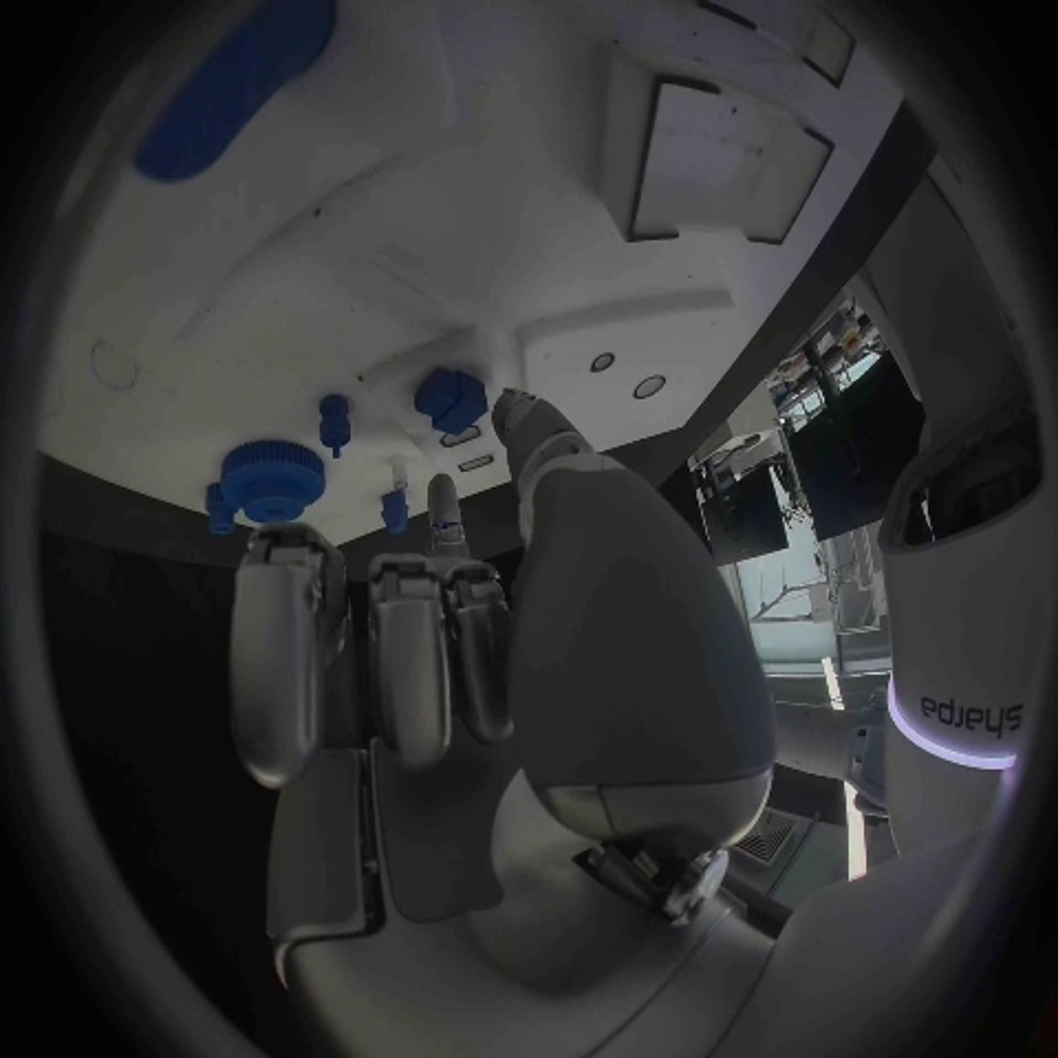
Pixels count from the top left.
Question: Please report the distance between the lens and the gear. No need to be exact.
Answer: 12 cm

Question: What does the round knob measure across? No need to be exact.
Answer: 3 cm

